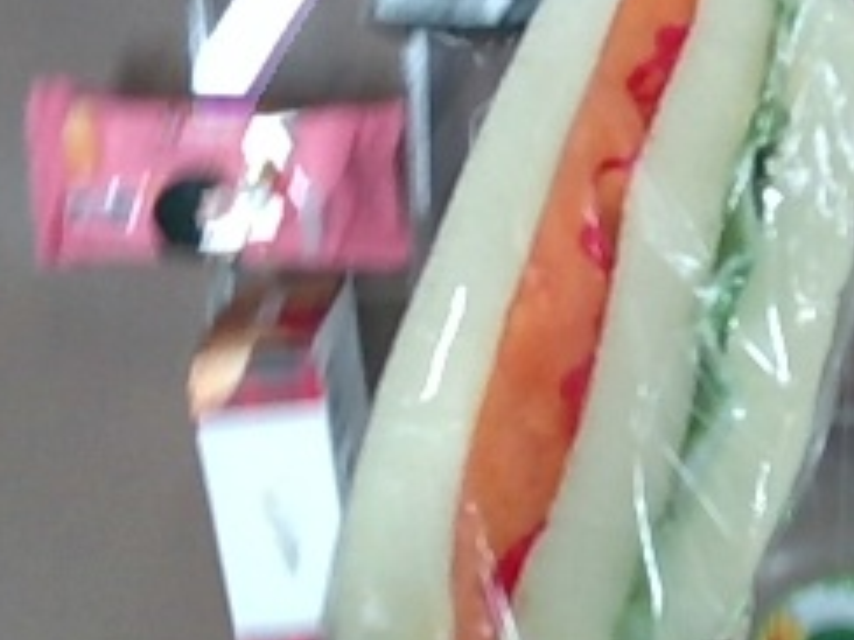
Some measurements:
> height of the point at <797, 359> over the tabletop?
354 mm.
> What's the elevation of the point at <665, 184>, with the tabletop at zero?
346 mm.
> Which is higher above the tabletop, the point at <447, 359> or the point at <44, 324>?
The point at <447, 359>.
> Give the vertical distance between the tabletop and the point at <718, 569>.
368 mm.
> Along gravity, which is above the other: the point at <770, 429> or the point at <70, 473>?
The point at <770, 429>.
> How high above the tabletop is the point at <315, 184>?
67 mm.
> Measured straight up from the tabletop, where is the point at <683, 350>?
356 mm.
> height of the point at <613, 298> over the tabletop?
354 mm.
